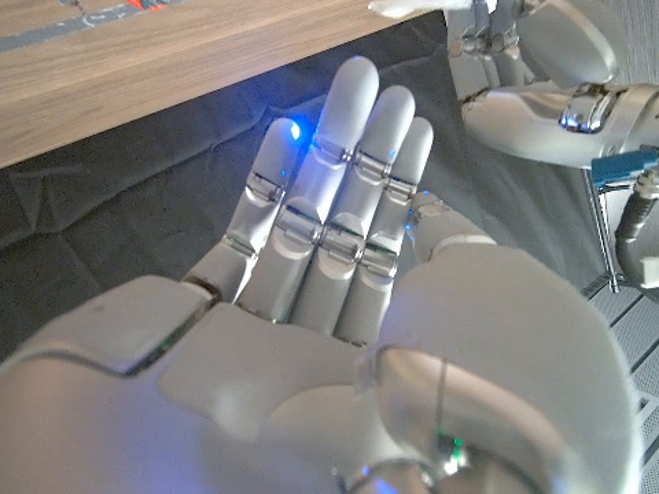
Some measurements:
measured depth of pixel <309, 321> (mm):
103
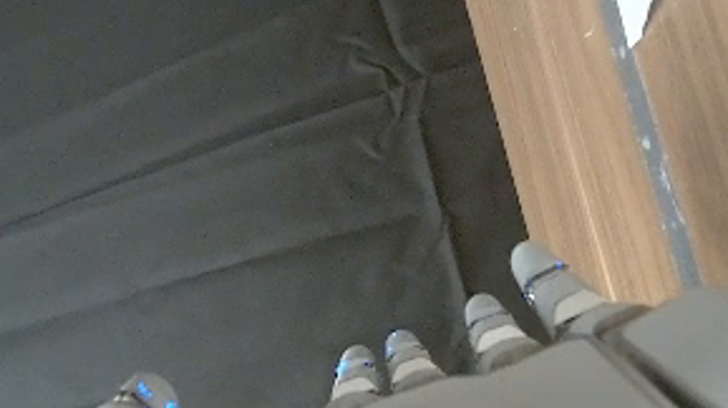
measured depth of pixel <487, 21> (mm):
442
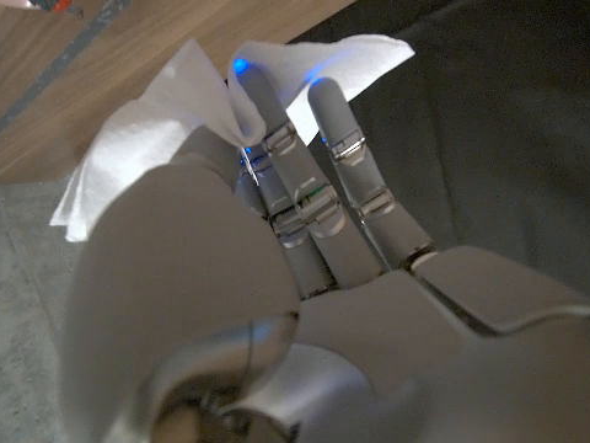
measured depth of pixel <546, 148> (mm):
371
